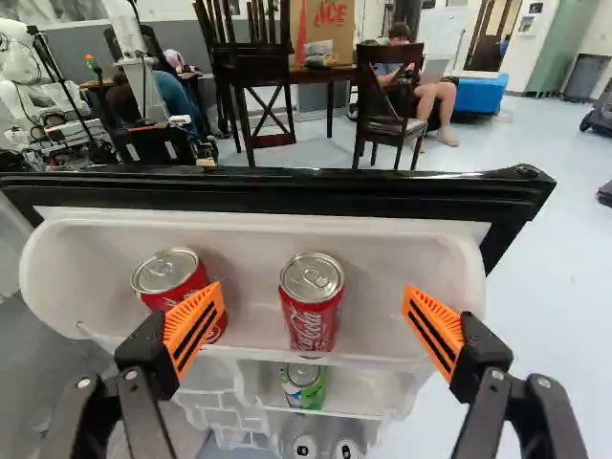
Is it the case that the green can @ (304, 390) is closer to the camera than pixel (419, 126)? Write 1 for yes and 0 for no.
1
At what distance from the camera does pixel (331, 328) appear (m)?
The camera is 0.199 meters from pixel (331, 328).
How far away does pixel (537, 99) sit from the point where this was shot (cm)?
488.9 centimeters from the camera.
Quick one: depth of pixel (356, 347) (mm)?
It's 233 millimeters away.
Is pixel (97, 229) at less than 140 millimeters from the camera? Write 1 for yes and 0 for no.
0
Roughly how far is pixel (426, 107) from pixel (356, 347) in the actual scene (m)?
Just about 2.761 meters.
